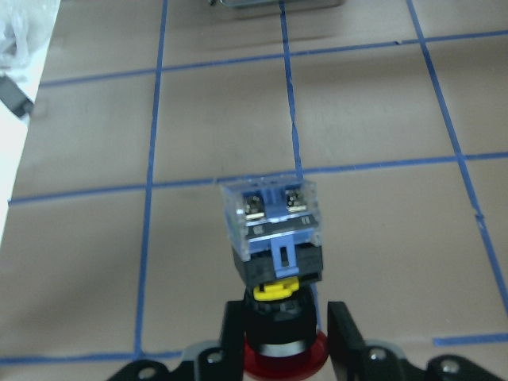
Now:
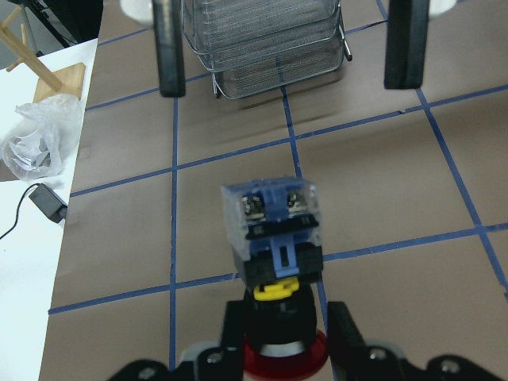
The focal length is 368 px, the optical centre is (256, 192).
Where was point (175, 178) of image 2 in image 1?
[159, 80]
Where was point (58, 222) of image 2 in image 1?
[21, 116]
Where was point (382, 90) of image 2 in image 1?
[381, 20]
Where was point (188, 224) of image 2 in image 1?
[170, 126]
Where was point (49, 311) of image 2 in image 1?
[10, 203]
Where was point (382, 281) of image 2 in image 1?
[362, 196]
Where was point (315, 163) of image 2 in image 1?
[308, 82]
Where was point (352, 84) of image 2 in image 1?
[353, 10]
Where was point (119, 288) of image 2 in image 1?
[90, 183]
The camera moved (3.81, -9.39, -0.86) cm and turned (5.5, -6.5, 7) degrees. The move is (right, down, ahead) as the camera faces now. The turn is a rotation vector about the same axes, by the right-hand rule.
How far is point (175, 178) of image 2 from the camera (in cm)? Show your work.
In image 1: (159, 80)
Lens distortion: small
With the camera's turn undone = (159, 80) rotated by (-5.5, 6.5, -7) degrees = (194, 129)
Shift in y = 129 − 178 = -49 px
Pixels from centre = 129 − 192 = -63 px
Depth = (focal length × move down − pixels from centre × move ahead) / shift = (368 × (-9.39) − (-63) × (-0.86)) / (-49) = (-3455.52 − 54.18) / (-49) = -3509.7 / (-49) = 71.6 cm
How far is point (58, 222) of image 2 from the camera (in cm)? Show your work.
In image 1: (21, 116)
Lens distortion: small
With the camera's turn undone = (21, 116) rotated by (-5.5, 6.5, -7) degrees = (73, 180)
Shift in y = 180 − 222 = -42 px
Pixels from centre = 180 − 192 = -12 px
Depth = (focal length × move down − pixels from centre × move ahead) / shift = (368 × (-9.39) − (-12) × (-0.86)) / (-42) = (-3455.52 − 10.32) / (-42) = -3465.84 / (-42) = 82.5 cm
